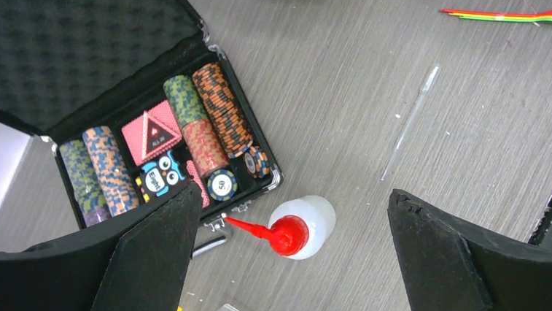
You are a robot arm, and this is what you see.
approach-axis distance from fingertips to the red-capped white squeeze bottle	0.041 m
